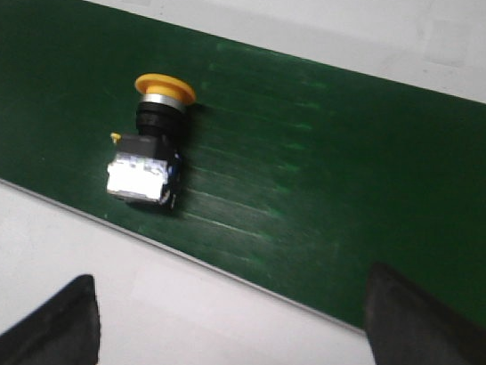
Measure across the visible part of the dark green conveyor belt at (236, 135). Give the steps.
Real span ≈ 14.7 cm
Edges: (205, 260), (259, 49)
Span in the image = √((259 - 205)² + (260 - 49)²) = 218 px
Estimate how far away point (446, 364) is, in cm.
7.7
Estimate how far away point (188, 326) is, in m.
0.323
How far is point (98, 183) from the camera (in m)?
0.293
